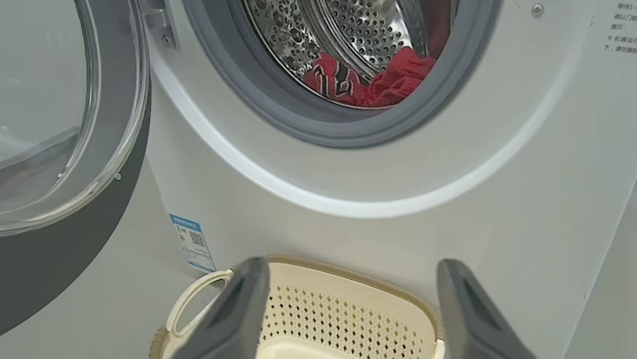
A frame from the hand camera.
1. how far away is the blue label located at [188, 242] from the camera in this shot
About 67.3 cm
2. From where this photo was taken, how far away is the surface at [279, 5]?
About 75.6 cm
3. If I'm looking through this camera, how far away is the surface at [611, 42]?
About 30.1 cm
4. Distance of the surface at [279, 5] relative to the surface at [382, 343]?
About 55.0 cm
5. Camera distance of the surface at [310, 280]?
About 54.4 cm
